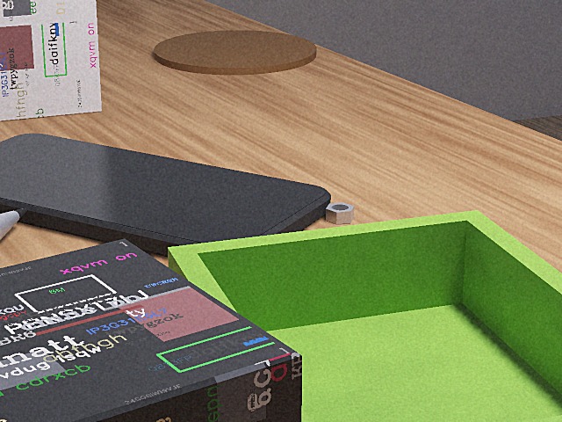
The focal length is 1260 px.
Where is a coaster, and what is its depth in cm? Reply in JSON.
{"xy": [234, 52], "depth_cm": 70.8}
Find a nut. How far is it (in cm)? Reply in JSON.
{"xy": [340, 213], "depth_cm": 46.7}
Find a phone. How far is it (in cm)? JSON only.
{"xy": [146, 195], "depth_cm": 47.5}
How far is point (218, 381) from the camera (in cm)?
20.6
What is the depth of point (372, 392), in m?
0.34
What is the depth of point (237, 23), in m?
0.80
